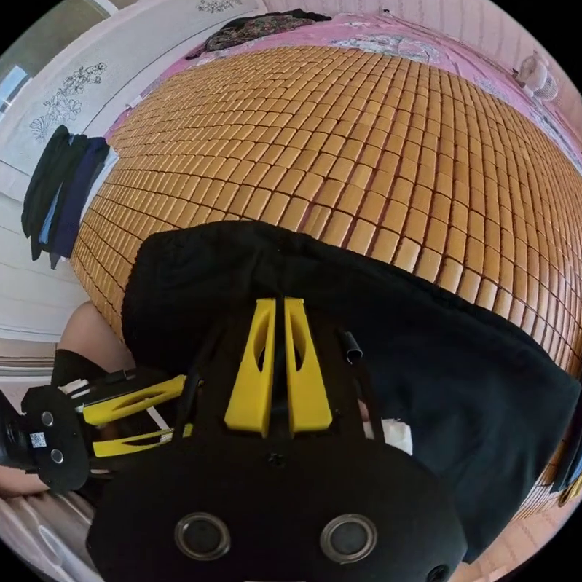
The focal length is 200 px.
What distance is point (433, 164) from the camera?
0.646 ft

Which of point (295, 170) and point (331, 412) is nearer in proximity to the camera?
point (331, 412)

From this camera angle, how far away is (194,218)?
0.242 meters

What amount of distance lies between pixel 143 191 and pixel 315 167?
307mm

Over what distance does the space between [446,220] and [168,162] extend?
42.8 centimetres

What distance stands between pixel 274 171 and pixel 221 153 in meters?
0.105

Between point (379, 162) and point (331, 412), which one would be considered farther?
point (379, 162)

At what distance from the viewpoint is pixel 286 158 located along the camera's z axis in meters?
0.230

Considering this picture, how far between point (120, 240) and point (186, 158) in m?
0.185

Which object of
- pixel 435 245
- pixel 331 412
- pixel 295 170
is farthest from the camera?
pixel 295 170

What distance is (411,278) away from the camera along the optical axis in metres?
0.171

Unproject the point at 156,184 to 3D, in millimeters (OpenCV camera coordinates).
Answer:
(-232, -188, 281)

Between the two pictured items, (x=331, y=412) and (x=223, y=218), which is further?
(x=223, y=218)

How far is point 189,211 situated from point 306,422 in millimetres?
281

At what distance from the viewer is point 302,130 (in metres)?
0.238

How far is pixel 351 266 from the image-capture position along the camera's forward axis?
0.183 metres

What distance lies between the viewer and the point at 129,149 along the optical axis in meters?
0.360

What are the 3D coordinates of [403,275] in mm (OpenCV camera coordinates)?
(105, -15, 173)

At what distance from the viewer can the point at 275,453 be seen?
0.142ft

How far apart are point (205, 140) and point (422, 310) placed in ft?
1.299

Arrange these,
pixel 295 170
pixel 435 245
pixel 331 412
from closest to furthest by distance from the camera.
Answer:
pixel 331 412 → pixel 435 245 → pixel 295 170

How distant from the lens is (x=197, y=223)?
23.8cm

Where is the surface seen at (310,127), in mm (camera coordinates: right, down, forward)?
(31, -233, 238)
